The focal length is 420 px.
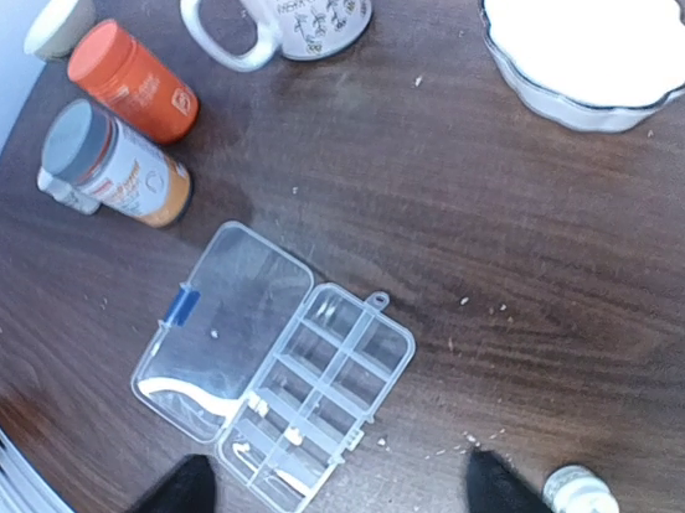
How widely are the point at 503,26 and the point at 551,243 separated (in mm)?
130

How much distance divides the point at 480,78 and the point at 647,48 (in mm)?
115

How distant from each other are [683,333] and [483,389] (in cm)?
12.1

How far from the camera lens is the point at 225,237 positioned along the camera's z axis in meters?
0.284

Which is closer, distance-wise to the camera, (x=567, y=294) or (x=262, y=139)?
(x=567, y=294)

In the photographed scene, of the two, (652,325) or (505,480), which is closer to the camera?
(505,480)

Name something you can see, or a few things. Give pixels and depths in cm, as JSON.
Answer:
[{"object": "organizer box", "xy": [278, 385], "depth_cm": 24.5}]

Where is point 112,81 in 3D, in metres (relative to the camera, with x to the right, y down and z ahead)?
(-0.160, -0.123, 0.246)

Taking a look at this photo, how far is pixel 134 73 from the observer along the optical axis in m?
0.256

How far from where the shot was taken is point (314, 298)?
9.87 inches

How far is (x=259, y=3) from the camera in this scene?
24.2 centimetres

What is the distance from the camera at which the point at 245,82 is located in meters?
0.320

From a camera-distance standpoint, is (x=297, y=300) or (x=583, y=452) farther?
(x=297, y=300)

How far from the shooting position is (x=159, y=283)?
11.60 inches

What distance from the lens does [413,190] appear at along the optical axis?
0.250 meters

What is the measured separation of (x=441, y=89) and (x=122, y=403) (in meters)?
0.326

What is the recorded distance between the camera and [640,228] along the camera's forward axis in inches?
7.87

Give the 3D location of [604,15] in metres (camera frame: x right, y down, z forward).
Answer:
(0.170, -0.154, 0.204)
